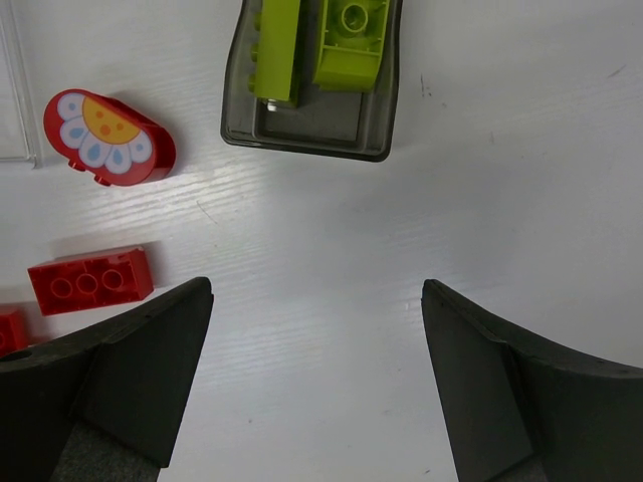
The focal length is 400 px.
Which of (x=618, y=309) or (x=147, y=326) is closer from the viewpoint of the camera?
(x=147, y=326)

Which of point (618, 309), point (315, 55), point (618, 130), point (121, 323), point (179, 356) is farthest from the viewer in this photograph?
point (618, 309)

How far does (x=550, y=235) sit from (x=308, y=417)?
213mm

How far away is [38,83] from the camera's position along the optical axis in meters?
0.235

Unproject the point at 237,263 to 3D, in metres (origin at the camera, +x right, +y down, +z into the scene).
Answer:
(-0.062, 0.017, 0.262)

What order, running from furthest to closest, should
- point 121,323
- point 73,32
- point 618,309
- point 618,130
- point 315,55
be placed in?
point 618,309
point 618,130
point 73,32
point 315,55
point 121,323

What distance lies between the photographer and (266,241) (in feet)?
0.852

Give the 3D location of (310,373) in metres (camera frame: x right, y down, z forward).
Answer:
(-0.014, 0.096, 0.280)

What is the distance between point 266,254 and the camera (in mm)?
261

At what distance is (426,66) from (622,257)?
0.189 metres

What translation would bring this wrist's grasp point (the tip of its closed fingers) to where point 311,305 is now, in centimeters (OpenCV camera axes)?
(-0.7, 2.7, 12.1)

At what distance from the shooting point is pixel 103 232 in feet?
0.836

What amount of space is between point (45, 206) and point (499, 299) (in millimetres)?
308

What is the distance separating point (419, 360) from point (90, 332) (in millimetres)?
234

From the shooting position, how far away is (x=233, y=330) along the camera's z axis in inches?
10.69

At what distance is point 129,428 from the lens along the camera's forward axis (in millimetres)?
91

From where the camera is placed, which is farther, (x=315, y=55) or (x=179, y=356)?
(x=315, y=55)

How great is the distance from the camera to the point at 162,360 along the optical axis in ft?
0.353

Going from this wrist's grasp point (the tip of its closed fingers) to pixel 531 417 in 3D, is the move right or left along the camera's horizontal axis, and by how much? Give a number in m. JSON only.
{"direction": "right", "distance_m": 0.041}

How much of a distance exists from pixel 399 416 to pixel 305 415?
6.9 cm

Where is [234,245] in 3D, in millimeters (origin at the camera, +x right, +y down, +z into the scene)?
(-63, 5, 259)

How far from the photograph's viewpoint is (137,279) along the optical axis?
9.43 inches

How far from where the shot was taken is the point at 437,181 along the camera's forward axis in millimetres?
256

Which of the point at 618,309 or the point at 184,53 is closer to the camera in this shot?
the point at 184,53

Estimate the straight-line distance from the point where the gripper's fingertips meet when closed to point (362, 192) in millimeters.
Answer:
120

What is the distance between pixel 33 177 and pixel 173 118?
9.7 cm

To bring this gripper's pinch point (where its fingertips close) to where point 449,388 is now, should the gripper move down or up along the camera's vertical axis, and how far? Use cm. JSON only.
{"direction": "down", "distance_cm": 2.5}
